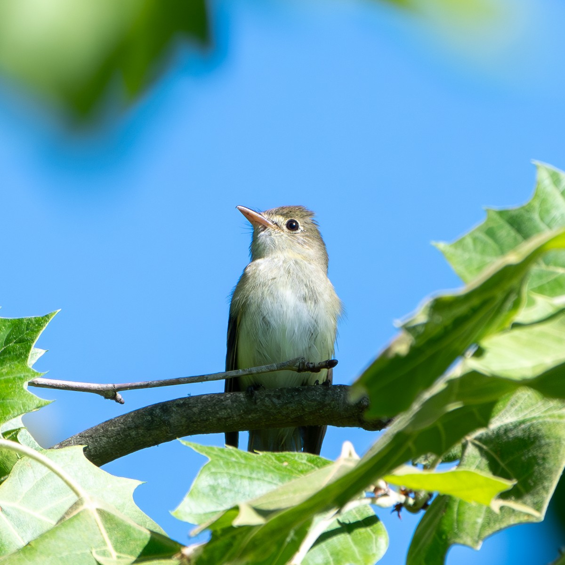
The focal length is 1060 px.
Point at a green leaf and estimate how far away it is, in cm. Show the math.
Pixel: (238, 478)
Edge pixels: (172, 512), (326, 459)
Apparent size = sqrt((326 - 172)^2 + (512 - 459)^2) = 163 px
Physical size: about 6.4 cm
Distance = focal length * physical size / apparent size = 1060 * 6.4 / 163 = 41.6 cm
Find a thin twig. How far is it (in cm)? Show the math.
Pixel: (115, 389)
Edge pixels: (31, 384), (336, 364)
Apparent size = sqrt((336 - 31)^2 + (384 - 364)^2) = 306 px
Physical size: about 14.5 cm
Distance = focal length * physical size / apparent size = 1060 * 14.5 / 306 = 50.2 cm
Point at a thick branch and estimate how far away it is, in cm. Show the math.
Pixel: (220, 418)
Edge pixels: (53, 446), (367, 400)
Apparent size = sqrt((367 - 53)^2 + (446 - 400)^2) = 317 px
Physical size: about 16.7 cm
Distance = focal length * physical size / apparent size = 1060 * 16.7 / 317 = 55.8 cm
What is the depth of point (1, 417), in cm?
44.4
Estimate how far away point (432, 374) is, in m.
0.337
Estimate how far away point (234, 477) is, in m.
0.418
